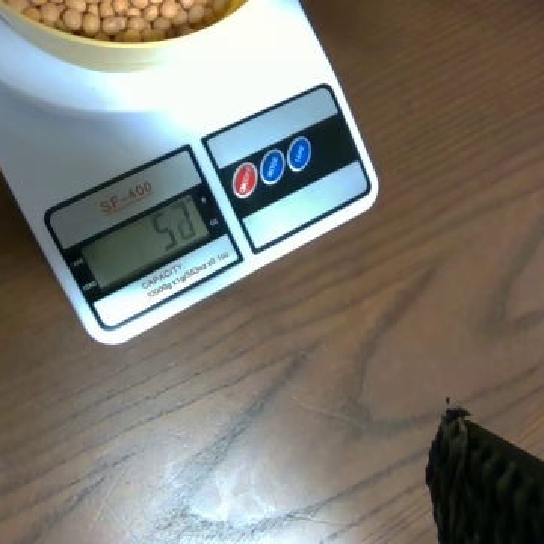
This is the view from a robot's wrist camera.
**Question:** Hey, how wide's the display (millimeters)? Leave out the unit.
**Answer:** 20

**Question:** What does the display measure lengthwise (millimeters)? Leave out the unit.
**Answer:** 51

